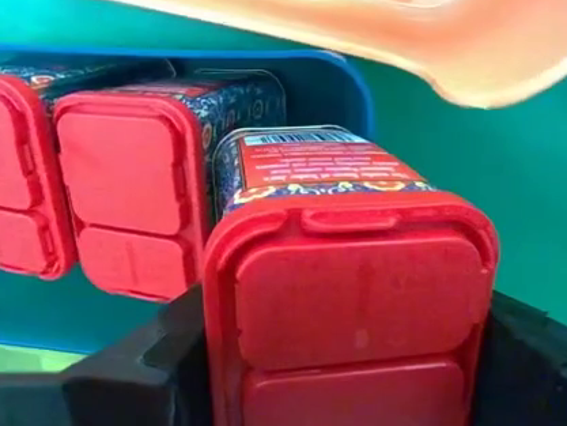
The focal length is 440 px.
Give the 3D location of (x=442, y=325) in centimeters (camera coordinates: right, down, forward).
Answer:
(2.6, 1.8, 7.2)

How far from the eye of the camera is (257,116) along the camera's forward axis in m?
0.16

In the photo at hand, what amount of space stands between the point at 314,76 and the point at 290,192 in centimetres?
12.2

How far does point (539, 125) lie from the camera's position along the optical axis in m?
0.18

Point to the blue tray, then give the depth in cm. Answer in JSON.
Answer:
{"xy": [328, 74], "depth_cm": 18.0}

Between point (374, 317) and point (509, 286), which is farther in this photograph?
point (509, 286)

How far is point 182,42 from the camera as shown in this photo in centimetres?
19.4

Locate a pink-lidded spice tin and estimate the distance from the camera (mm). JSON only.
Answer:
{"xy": [350, 252], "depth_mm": 66}

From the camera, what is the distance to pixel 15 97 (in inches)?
4.78

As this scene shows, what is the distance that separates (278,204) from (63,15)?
0.19m

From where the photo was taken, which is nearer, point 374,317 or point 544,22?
point 374,317

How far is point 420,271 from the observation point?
2.68 inches

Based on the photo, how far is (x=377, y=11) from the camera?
171 mm

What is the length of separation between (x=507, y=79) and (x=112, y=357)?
0.331ft

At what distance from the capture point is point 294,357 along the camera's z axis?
70mm

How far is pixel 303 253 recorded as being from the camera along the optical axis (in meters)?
0.07

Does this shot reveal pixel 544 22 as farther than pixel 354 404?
Yes

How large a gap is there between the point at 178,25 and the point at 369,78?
3.40 inches

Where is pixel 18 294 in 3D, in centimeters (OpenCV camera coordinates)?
(-12.3, 3.8, 20.7)
